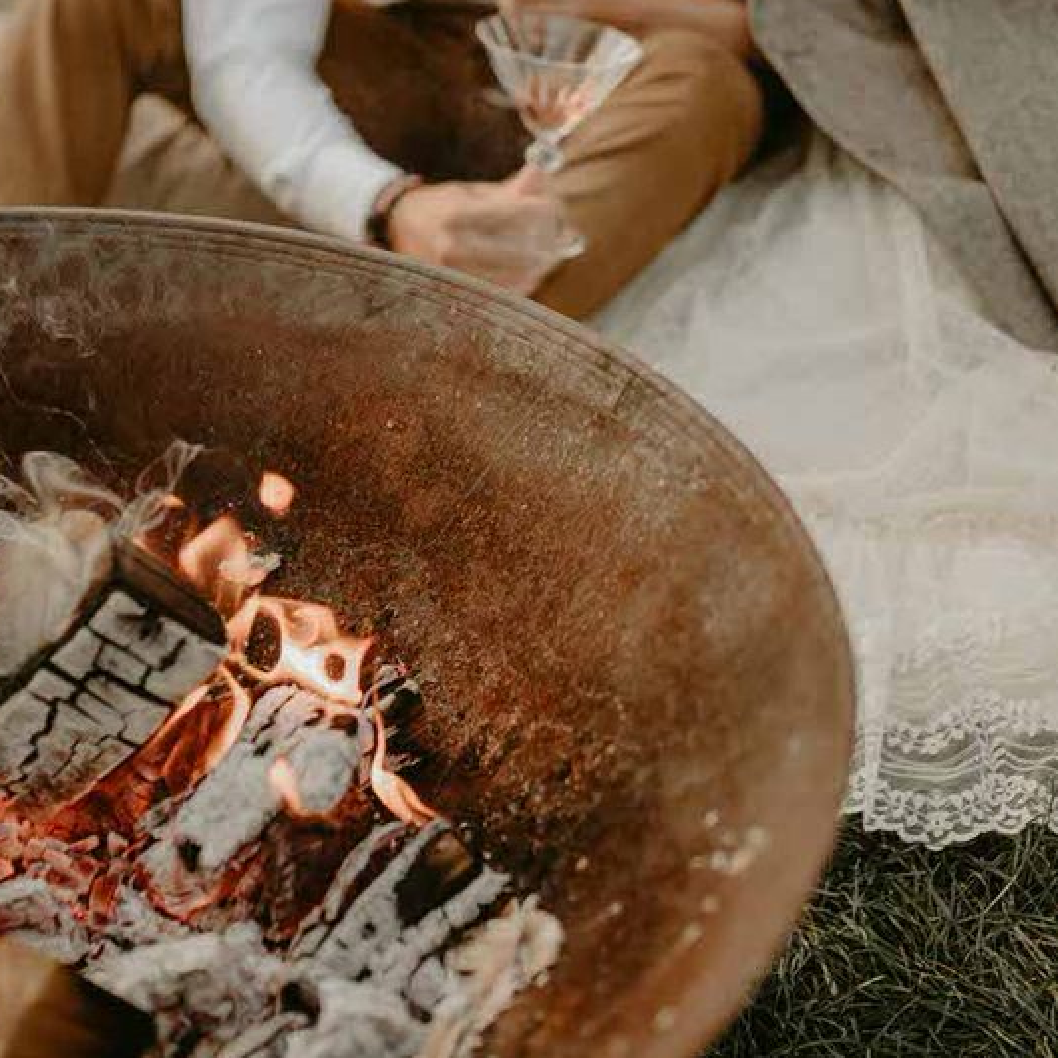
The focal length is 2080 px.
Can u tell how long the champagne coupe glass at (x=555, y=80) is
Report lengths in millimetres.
140 mm.
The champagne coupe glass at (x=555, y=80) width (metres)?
0.083 m.
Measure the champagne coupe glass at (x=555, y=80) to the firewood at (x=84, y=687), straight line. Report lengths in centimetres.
46.5 cm.
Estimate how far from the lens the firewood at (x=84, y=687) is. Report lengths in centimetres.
98.0 cm.
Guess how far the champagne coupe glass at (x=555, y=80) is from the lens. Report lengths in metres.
1.194 m.
